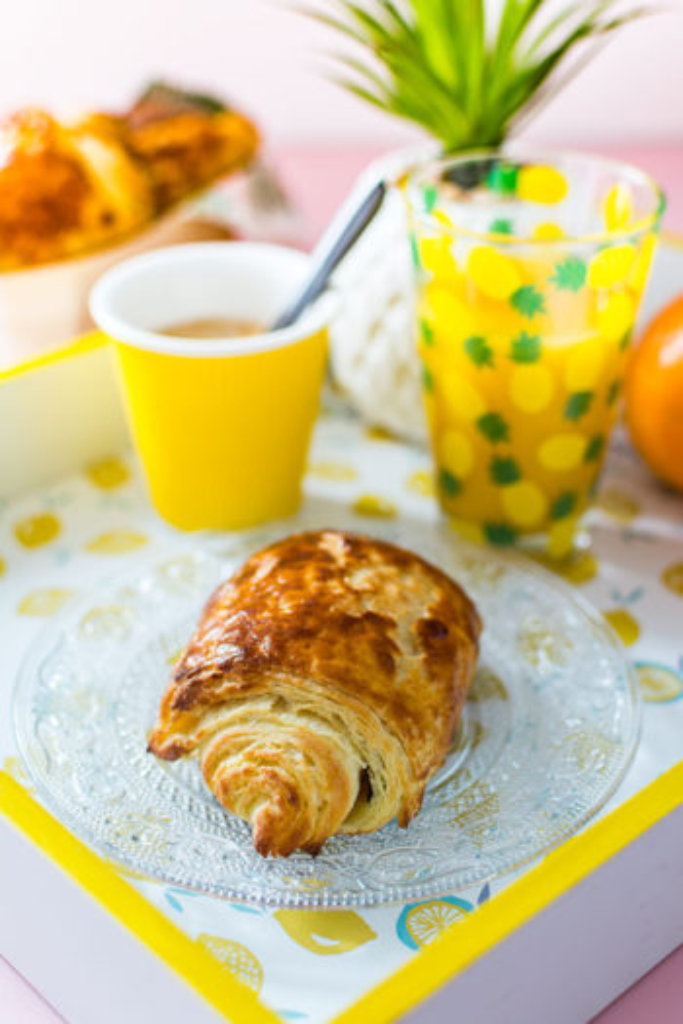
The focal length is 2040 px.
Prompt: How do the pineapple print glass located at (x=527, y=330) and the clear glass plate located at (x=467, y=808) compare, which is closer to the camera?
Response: clear glass plate

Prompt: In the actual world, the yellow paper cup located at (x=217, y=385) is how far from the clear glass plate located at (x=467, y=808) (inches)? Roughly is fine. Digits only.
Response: 7

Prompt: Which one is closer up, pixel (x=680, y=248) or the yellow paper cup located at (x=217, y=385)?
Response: yellow paper cup located at (x=217, y=385)

